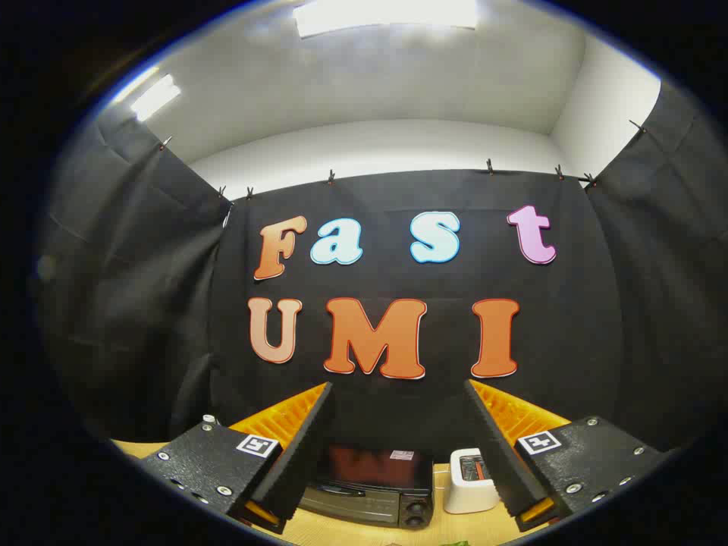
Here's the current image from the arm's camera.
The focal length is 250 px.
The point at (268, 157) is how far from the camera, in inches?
86.9in

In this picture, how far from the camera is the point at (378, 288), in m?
0.835m

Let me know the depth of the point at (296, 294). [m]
0.916m

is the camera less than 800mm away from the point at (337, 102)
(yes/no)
No

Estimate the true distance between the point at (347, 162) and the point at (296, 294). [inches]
60.6in

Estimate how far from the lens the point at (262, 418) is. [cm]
9.3cm

